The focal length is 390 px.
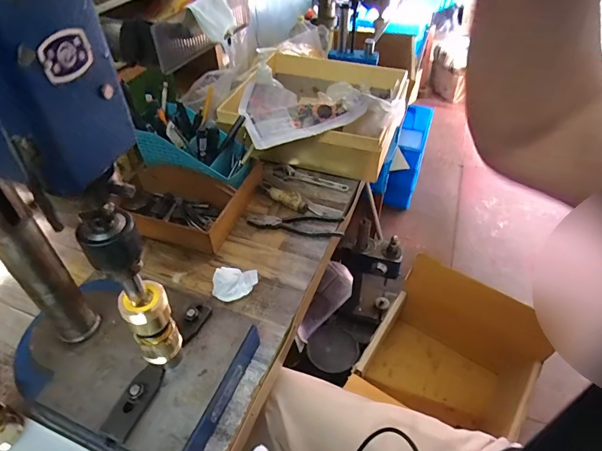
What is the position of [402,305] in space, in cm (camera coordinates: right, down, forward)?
(23.4, 18.5, 90.7)

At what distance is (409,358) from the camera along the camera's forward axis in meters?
0.988

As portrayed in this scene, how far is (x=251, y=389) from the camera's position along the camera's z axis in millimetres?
461

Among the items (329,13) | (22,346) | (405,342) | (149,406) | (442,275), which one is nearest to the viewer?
(149,406)

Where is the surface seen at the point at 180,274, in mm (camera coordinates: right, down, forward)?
(-178, 73, 582)

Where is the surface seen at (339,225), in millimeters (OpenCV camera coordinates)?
(63, 0, 648)

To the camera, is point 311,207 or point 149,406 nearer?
point 149,406

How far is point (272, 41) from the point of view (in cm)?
176.2

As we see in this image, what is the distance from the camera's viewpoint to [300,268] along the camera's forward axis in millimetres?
593

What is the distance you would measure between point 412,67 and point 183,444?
142.2cm

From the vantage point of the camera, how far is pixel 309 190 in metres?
0.716

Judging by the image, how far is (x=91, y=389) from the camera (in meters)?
0.413

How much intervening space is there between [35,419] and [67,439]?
0.159 feet

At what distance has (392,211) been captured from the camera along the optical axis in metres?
1.767

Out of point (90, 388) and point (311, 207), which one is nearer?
point (90, 388)

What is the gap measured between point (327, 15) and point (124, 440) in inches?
65.08

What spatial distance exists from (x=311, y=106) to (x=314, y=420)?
19.77 inches

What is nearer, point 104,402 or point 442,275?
point 104,402

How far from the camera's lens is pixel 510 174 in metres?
0.351

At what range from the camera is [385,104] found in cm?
66.6

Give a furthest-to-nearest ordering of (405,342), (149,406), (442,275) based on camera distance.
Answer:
(405,342) → (442,275) → (149,406)

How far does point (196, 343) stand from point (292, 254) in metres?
0.212

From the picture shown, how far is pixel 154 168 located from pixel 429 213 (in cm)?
138.2
